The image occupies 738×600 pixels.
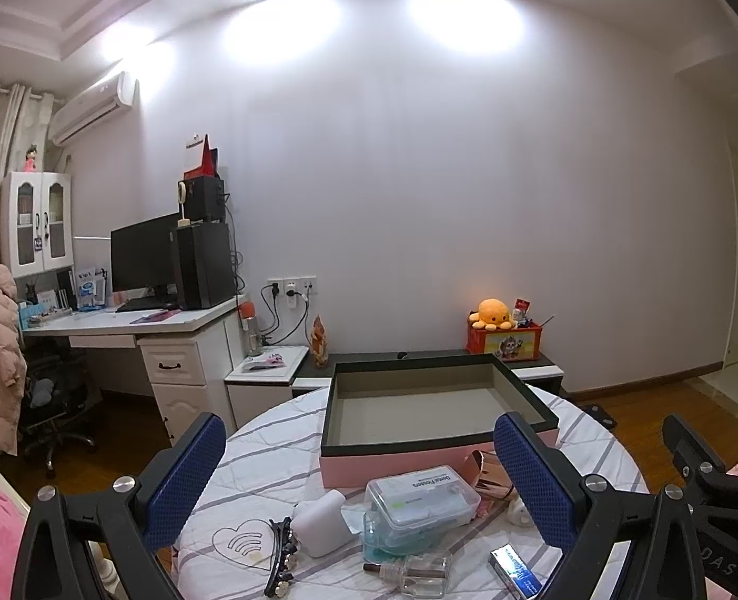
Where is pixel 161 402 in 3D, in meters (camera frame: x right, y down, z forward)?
(-0.883, 0.424, 1.124)

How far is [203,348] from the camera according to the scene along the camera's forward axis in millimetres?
1129

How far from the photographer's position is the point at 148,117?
1.411 m

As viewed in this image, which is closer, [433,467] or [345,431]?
[433,467]

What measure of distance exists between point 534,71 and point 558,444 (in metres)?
1.887

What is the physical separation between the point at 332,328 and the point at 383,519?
1.401m

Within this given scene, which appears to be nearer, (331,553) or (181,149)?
(331,553)

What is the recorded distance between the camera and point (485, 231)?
1492 millimetres

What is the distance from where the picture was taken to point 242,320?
1.470 metres

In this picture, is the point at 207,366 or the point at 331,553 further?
the point at 207,366

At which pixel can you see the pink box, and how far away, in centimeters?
[437,422], 43.6 centimeters

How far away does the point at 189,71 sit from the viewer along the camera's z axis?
1.355 m

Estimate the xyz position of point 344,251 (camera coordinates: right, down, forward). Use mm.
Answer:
(-117, -232, 1533)

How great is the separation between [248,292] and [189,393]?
0.629 m

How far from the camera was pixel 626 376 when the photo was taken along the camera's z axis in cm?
159.1

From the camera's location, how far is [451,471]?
0.262m

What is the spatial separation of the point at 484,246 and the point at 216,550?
5.104 ft

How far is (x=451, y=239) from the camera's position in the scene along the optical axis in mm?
1507
